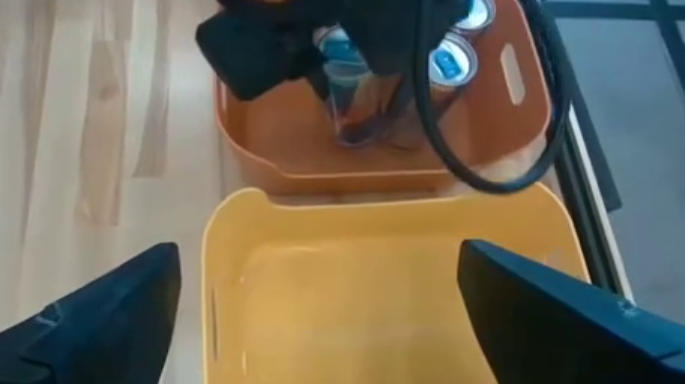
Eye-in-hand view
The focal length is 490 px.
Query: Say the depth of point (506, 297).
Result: approximately 93 millimeters
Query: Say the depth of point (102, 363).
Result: approximately 65 millimeters
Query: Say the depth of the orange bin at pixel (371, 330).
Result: approximately 444 millimeters
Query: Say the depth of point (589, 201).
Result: approximately 514 millimeters
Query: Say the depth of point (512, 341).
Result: approximately 91 millimeters
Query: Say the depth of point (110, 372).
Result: approximately 68 millimeters
